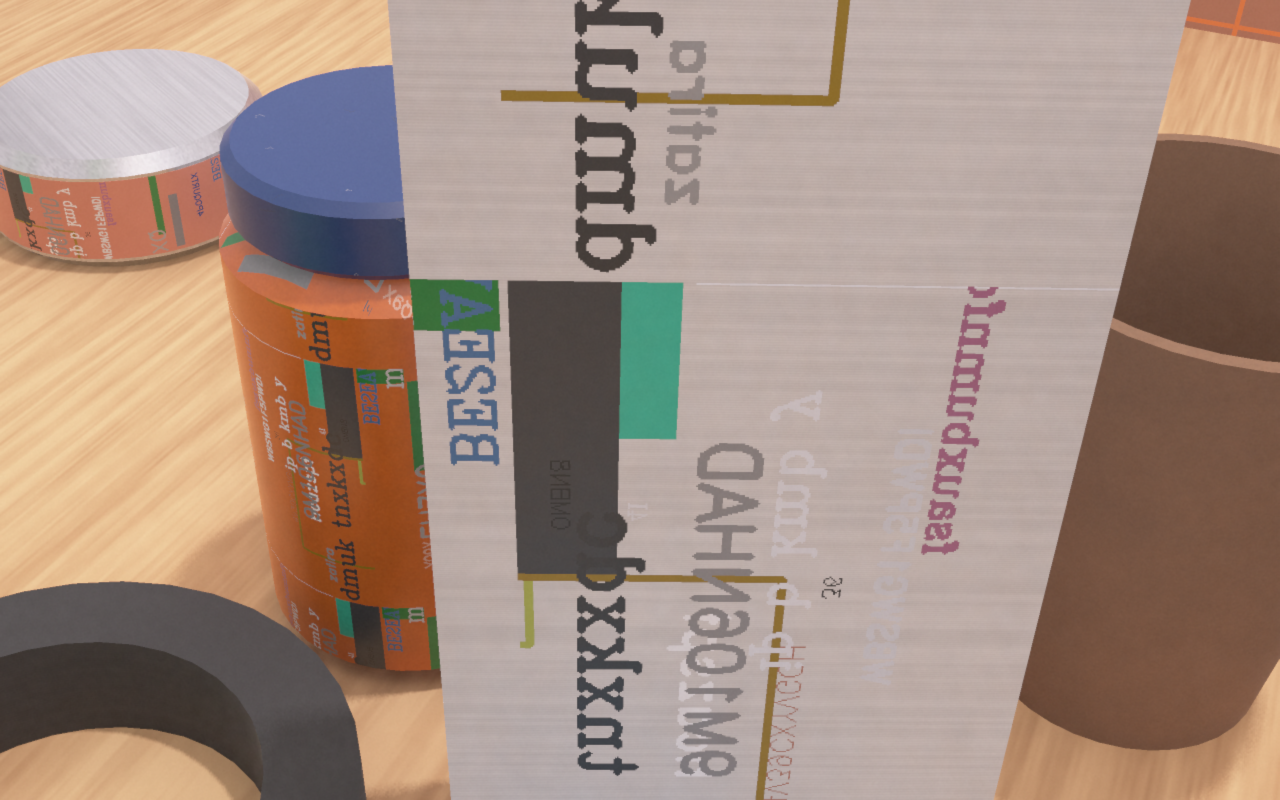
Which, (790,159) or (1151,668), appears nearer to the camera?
(790,159)

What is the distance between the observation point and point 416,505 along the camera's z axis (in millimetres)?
283

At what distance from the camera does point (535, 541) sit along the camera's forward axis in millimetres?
168

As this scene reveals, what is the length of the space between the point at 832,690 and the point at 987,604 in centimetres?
2.2

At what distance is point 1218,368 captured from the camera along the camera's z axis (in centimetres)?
23.6

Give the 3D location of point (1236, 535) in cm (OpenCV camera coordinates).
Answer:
(10.2, 2.3, 25.9)

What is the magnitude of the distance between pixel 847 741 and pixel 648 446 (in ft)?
0.17

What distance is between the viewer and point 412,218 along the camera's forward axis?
0.471 ft

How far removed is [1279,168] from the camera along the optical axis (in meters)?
0.30

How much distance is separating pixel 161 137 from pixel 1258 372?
316 mm

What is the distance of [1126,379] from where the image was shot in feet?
0.81

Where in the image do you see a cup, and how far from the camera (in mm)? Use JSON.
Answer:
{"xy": [1176, 471], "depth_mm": 253}

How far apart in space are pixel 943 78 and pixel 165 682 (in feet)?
0.70

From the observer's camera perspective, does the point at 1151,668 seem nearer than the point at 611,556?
No

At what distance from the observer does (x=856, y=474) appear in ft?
0.53

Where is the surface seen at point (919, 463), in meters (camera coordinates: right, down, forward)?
(0.030, 0.007, 0.162)

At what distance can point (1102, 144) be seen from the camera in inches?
5.50

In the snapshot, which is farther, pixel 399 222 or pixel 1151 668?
pixel 1151 668
